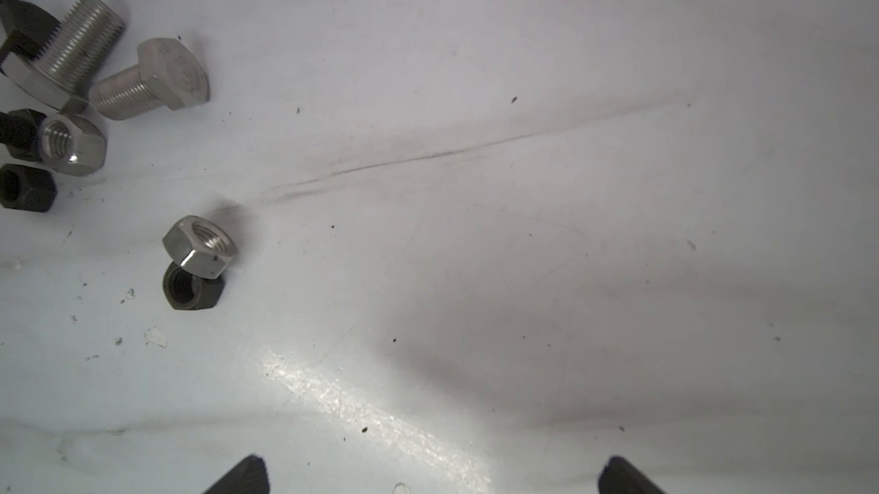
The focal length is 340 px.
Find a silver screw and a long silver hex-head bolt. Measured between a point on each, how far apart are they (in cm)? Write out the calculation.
Silver screw: at (68, 62), depth ≈ 15.6 cm
Long silver hex-head bolt: at (167, 77), depth ≈ 13.8 cm
Difference in the image plane ≈ 6.1 cm
Depth difference = 15.6 − 13.8 = 1.8 cm
Total distance = √(difference in the image plane² + depth difference²) = √(6.1² + 1.8²) = 6.4 cm
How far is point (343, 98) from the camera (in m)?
0.14
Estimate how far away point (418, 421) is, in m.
0.14
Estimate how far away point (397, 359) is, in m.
0.14
